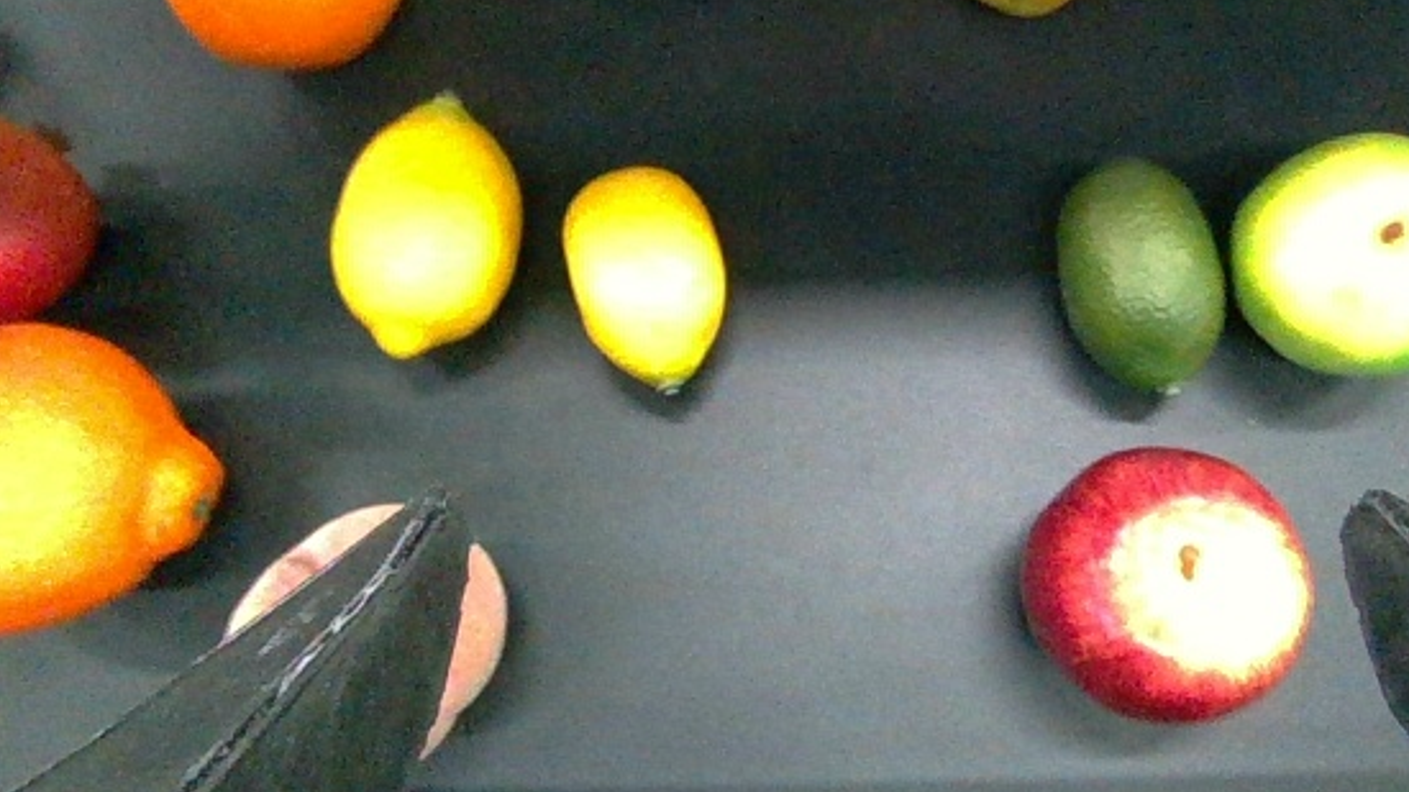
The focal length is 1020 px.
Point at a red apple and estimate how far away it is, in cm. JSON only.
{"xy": [1164, 580], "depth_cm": 27.9}
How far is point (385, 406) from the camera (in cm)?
37.2
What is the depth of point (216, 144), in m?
0.41
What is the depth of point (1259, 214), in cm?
34.0
